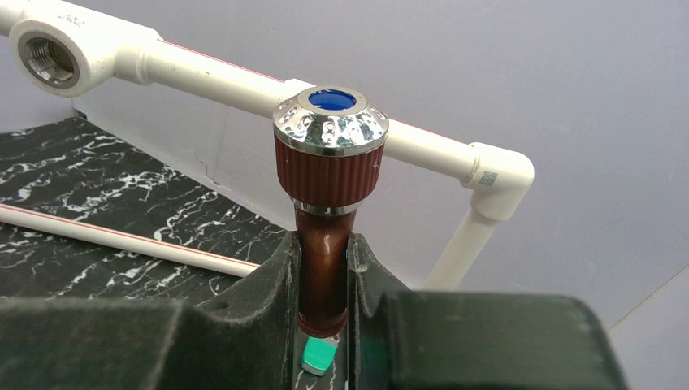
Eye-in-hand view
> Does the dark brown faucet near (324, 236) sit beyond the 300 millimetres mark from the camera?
No
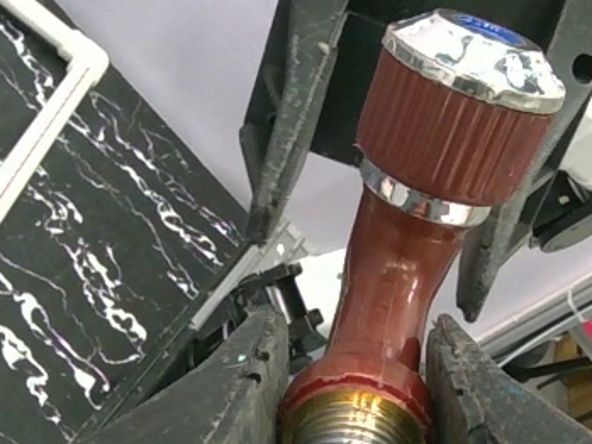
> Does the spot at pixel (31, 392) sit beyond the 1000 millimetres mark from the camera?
No
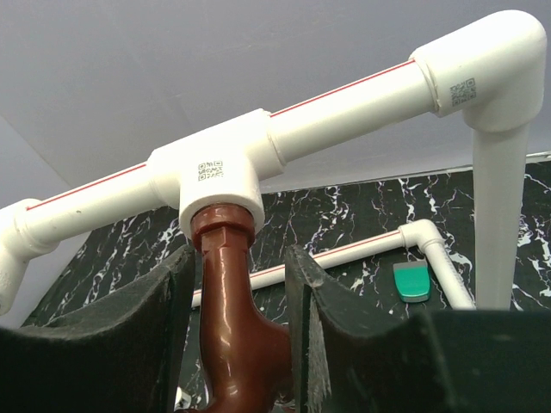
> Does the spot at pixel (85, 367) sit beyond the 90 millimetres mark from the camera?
No
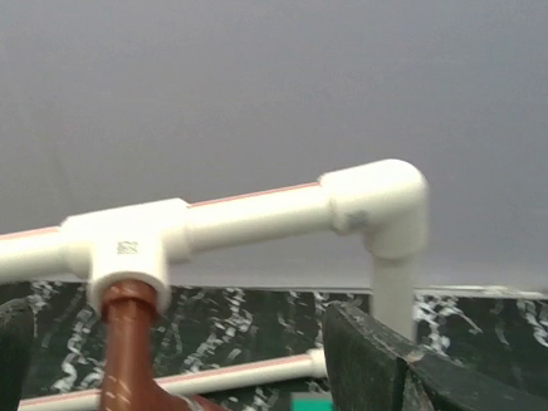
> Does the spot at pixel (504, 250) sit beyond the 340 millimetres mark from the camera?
Yes
